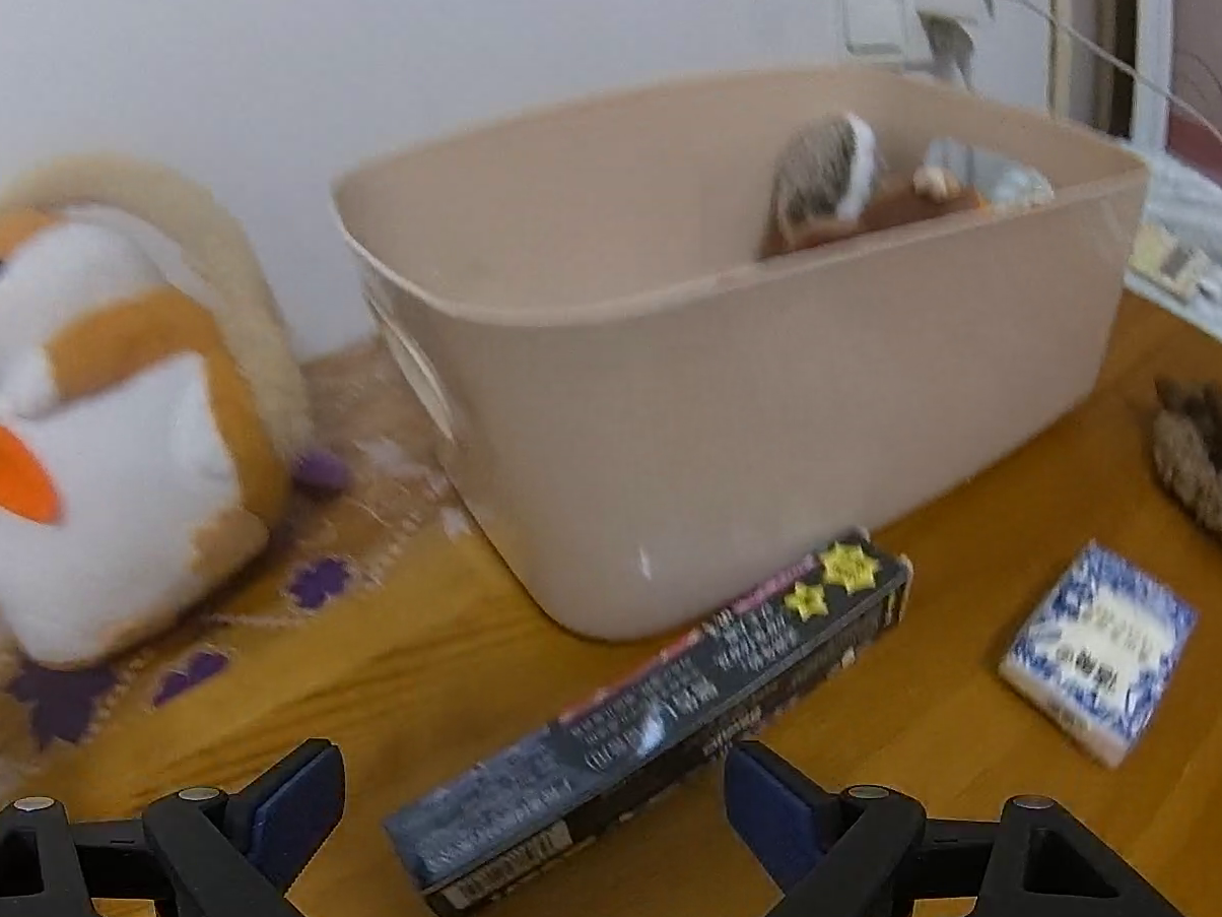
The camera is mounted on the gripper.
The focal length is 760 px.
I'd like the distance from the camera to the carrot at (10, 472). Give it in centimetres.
19.5
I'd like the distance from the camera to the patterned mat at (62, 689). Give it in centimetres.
26.5
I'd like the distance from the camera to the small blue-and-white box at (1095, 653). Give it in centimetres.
17.5
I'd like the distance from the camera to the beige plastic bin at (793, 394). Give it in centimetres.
17.0
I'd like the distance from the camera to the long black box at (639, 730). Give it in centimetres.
18.5
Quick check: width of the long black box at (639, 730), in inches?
1.2
